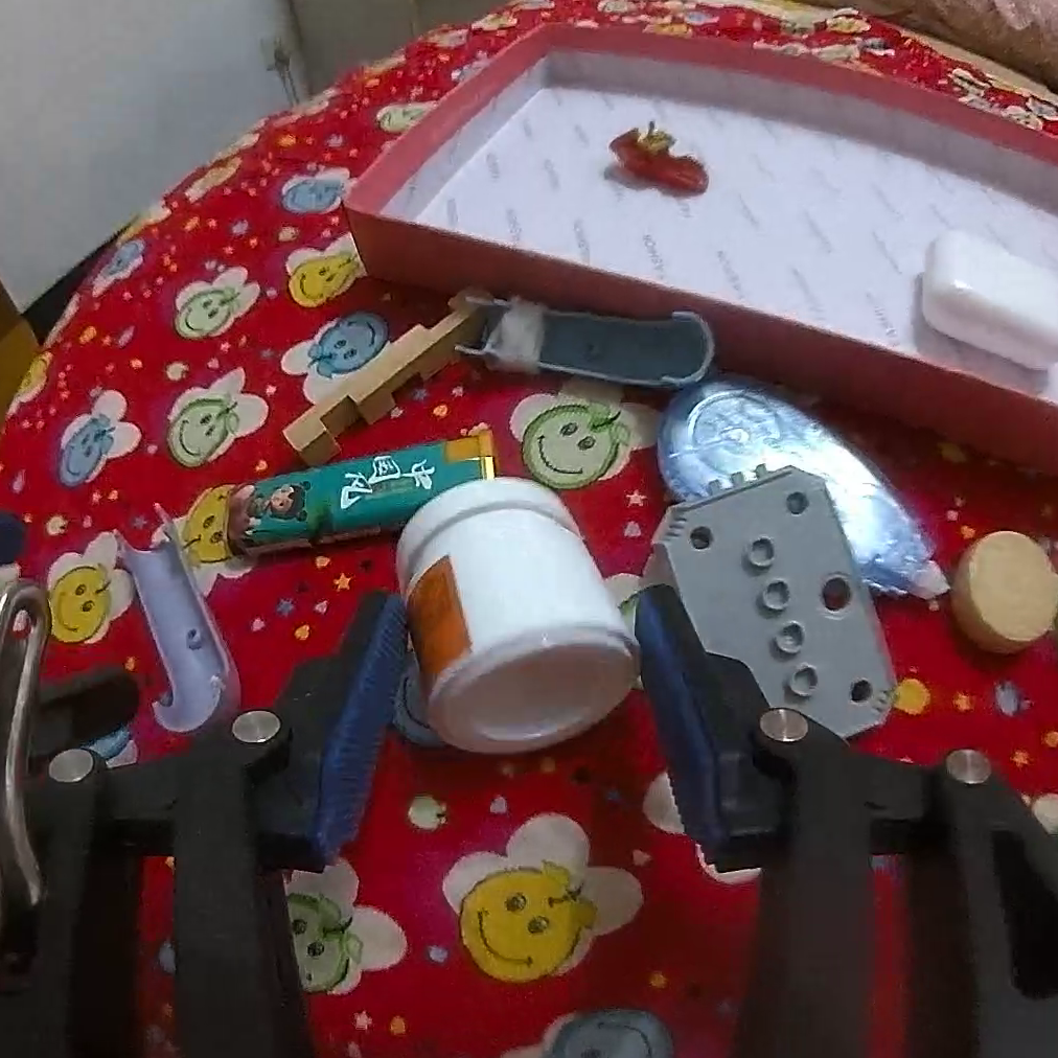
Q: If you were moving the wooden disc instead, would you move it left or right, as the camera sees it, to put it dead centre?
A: Left
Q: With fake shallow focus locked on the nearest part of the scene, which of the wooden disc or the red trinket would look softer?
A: The red trinket
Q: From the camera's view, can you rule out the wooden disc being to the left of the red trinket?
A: Yes
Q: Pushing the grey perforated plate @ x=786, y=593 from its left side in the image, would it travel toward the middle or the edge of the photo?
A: The edge
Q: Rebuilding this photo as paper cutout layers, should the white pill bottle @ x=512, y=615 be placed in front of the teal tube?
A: Yes
